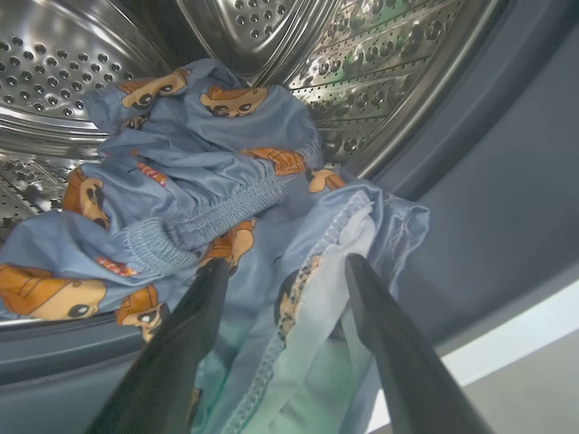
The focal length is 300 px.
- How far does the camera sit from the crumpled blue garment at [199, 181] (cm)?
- Maybe 16.7 centimeters.
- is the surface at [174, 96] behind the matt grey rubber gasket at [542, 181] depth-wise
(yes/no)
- yes
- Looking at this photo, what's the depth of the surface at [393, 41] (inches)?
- 10.2 inches or so.
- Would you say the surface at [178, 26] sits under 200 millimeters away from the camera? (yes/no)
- no
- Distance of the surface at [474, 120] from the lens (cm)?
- Approximately 10.3 centimeters.
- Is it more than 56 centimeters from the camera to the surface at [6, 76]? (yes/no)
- no
